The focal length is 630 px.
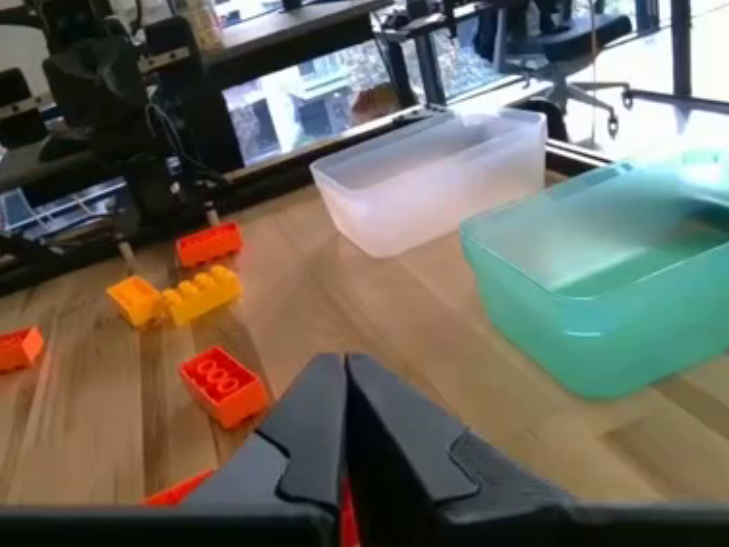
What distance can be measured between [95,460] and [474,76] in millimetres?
3615

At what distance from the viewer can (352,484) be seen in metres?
0.092

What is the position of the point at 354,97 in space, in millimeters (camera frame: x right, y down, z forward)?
(-64, -959, 3436)

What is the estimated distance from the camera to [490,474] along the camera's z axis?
0.219ft

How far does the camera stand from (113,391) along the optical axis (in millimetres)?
446

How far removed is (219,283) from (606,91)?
356.4cm

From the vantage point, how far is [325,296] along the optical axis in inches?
19.83

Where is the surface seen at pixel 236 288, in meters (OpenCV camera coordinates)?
(-0.112, 0.014, 0.536)

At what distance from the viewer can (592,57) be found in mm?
3362

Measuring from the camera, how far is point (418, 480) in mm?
65

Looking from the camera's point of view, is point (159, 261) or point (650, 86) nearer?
point (159, 261)

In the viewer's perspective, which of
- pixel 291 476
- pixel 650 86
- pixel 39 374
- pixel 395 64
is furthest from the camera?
pixel 650 86

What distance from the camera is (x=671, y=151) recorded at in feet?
1.443

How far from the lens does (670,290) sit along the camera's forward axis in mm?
308

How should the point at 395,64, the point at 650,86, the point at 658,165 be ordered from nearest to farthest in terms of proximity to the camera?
the point at 658,165
the point at 395,64
the point at 650,86

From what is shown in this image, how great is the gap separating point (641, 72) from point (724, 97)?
1.716ft

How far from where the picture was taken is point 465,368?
1.260 feet

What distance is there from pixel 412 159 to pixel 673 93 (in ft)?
10.833

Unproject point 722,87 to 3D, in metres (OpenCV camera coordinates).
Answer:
(1.780, -0.935, 3.369)

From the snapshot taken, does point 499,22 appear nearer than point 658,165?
No

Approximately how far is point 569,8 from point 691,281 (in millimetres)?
3309

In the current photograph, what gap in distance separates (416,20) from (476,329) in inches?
100.52
